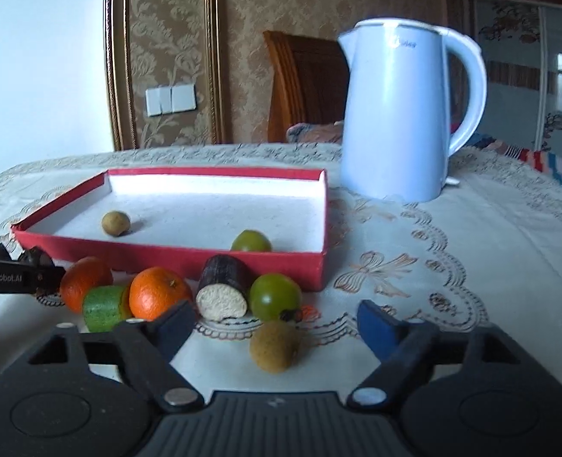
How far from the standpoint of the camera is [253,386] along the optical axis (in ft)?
0.53

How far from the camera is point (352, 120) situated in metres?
0.41

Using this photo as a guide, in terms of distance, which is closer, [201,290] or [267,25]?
[201,290]

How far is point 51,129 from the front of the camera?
825 millimetres

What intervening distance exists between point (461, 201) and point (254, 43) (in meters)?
1.11

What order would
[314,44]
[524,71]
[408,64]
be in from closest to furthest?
[408,64]
[314,44]
[524,71]

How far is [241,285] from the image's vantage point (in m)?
0.20

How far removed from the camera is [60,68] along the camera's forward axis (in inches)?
29.71

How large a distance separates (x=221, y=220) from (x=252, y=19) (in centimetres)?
114.5

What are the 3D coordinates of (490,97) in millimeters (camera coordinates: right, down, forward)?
(2313, -1425, 2763)

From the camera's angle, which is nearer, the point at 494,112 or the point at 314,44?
the point at 314,44

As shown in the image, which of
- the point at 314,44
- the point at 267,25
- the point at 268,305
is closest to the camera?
the point at 268,305

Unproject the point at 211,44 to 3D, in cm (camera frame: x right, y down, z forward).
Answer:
(-24.7, -66.2, 100.4)

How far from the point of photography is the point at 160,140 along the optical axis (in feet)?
3.36

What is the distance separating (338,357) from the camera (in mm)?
179

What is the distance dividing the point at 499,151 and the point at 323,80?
50.04 inches

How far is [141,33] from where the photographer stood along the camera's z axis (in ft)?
2.74

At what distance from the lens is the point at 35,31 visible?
25.73 inches

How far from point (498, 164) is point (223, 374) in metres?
0.69

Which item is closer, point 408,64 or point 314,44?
point 408,64

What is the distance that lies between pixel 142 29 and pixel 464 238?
3.492 ft

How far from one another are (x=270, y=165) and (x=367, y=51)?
0.25m

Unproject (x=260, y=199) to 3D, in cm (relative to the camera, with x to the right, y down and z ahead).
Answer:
(-2.5, -3.5, 38.6)
